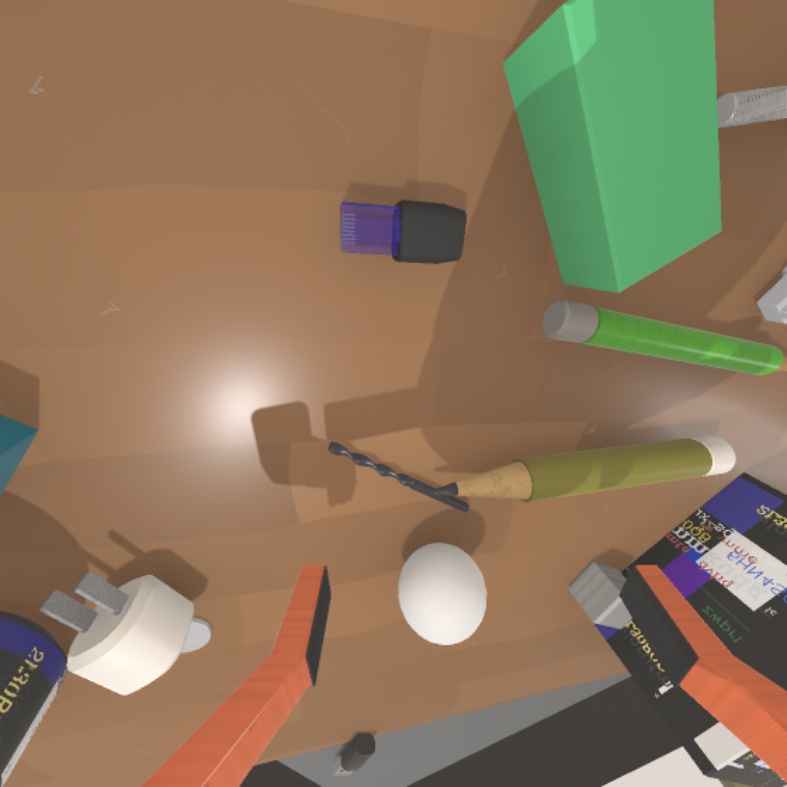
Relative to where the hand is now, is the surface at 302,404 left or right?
left

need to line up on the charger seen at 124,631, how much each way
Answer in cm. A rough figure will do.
left by 11cm / down by 1cm

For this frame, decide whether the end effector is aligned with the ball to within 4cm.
yep

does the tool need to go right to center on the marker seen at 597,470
yep

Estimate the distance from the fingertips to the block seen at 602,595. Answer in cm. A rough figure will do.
roughly 12cm

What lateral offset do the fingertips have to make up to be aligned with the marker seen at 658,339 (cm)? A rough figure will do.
right by 7cm

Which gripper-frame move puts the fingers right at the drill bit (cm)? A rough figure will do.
left by 2cm / up by 1cm / forward by 3cm

